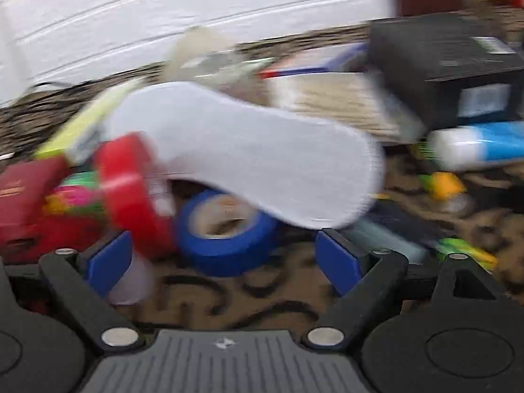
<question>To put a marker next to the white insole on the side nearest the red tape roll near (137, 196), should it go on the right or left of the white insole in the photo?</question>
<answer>left</answer>
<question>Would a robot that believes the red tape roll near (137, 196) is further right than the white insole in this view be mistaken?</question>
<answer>yes</answer>
